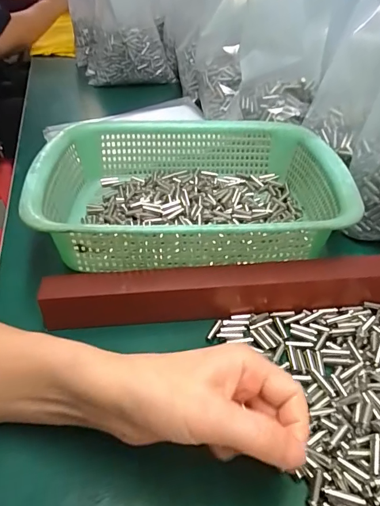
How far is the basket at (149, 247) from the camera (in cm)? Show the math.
Edges: (18, 202), (363, 202)
Actual span ~ 36.2 cm
Span in the image = 363 - 18 = 345 px
Focal length ~ 400 px
Depth = focal length * actual span / span in the image = 400 * 36.2 / 345 = 42.0 cm
